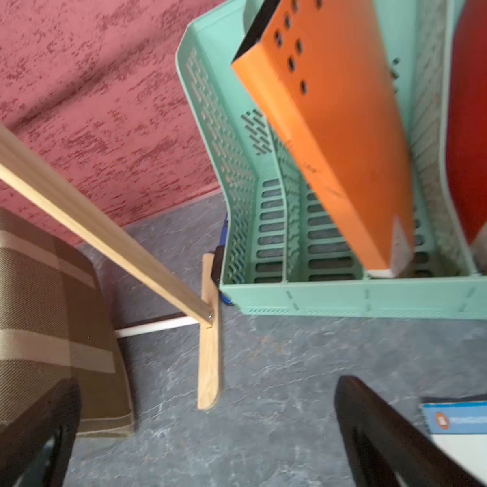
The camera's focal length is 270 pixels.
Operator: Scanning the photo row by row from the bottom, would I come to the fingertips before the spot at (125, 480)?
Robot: no
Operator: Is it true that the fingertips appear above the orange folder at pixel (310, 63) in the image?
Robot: no
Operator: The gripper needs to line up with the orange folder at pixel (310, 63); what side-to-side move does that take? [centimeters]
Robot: right 6.4 cm
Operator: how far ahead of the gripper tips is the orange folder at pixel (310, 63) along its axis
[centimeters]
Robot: 13.5 cm
